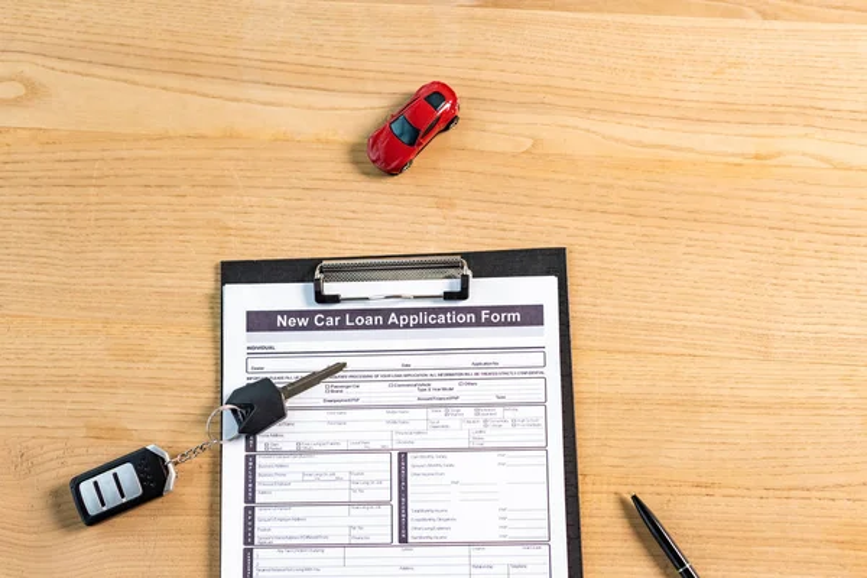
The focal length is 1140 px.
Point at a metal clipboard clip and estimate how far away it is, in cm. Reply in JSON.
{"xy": [392, 273], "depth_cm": 71.3}
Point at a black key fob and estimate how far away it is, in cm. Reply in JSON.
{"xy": [122, 484], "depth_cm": 69.3}
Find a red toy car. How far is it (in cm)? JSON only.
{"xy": [413, 127], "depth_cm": 69.9}
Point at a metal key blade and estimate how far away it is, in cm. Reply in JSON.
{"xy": [309, 380], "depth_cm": 69.8}
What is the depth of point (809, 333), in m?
0.706
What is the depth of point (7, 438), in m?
0.712
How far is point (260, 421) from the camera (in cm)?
69.2
